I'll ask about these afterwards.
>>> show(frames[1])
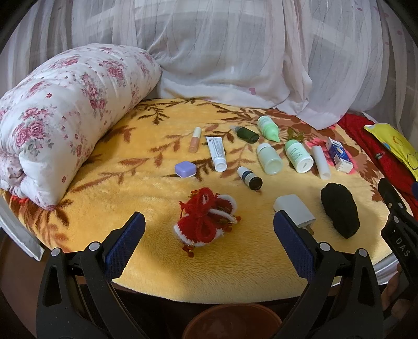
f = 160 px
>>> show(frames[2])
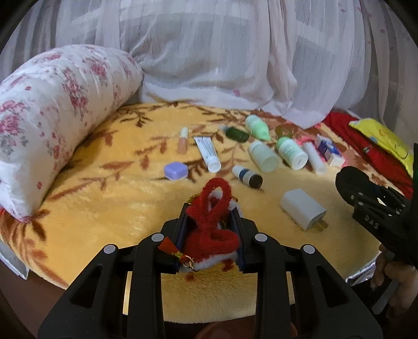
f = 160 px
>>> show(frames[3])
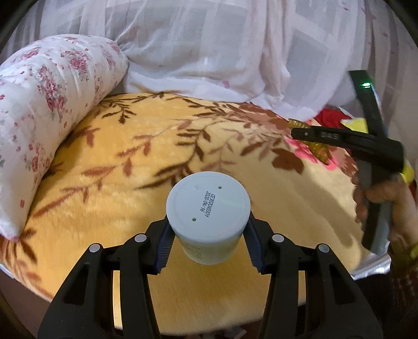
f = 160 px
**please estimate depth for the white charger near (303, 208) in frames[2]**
approx. 157 mm

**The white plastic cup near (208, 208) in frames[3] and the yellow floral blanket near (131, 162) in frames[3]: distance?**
approx. 210 mm

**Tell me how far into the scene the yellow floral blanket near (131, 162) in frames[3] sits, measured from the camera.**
approx. 250 mm

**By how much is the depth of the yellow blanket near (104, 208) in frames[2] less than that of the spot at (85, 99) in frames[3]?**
98 mm

